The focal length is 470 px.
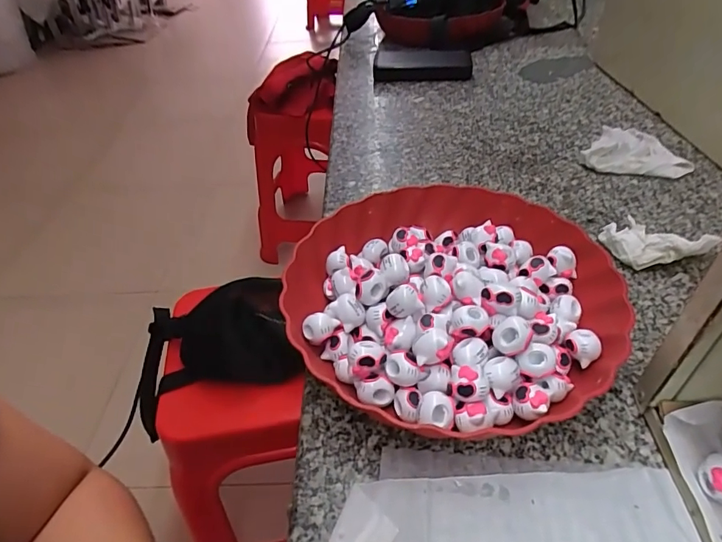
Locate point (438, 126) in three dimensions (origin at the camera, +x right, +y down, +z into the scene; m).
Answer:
(0.108, -0.203, 0.659)

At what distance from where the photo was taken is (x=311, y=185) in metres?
2.011

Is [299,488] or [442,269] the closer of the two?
[299,488]

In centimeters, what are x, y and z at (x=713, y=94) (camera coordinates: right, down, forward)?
(45.2, -22.7, 60.1)

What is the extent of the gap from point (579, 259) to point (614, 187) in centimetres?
19.4

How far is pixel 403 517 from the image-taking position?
269 mm

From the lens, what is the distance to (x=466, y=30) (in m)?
0.897

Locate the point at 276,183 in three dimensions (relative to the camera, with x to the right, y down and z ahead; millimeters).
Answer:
(-348, -358, 1922)

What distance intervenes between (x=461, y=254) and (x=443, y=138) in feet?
0.979

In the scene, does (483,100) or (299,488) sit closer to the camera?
(299,488)

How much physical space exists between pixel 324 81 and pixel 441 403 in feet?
4.143

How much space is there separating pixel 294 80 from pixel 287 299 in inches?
48.40

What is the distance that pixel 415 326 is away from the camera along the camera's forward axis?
32.9 cm

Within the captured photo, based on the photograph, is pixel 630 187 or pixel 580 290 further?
pixel 630 187

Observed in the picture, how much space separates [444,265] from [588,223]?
0.217 m

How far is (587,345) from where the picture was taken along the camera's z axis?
315 millimetres

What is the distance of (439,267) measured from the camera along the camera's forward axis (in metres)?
0.349

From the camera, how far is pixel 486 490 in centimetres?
27.7

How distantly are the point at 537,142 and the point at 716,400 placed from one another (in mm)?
412

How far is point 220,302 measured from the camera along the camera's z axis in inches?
27.09

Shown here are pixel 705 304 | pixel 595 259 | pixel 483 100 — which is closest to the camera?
pixel 705 304

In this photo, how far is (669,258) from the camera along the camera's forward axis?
1.331ft

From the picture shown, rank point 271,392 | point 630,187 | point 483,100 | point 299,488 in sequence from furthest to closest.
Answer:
point 483,100 → point 271,392 → point 630,187 → point 299,488
